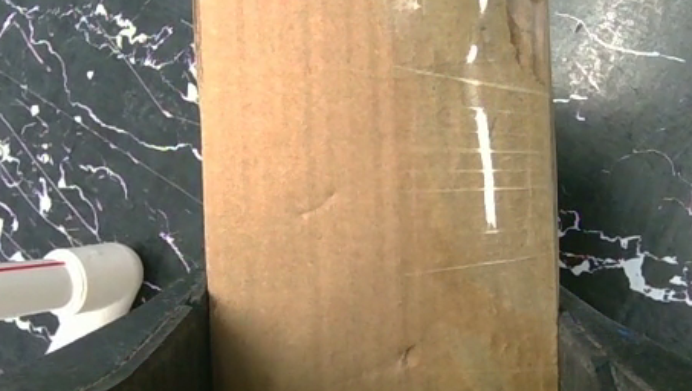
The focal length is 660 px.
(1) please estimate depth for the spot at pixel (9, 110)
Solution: About 0.417 meters from the camera.
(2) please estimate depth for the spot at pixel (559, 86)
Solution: About 0.270 meters from the camera.
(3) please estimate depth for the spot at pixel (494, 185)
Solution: About 0.110 meters from the camera.
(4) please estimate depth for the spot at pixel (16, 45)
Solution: About 0.413 meters from the camera.
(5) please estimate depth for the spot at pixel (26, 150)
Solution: About 0.410 meters from the camera.
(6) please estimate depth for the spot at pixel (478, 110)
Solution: About 0.109 meters from the camera.
